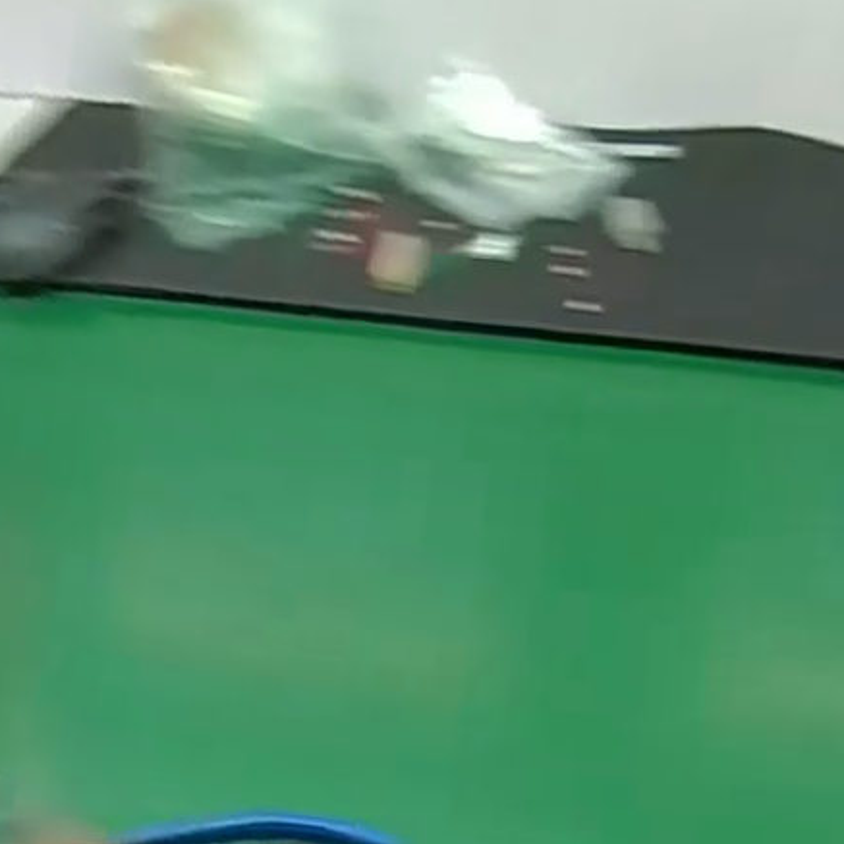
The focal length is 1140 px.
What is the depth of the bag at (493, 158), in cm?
83.7
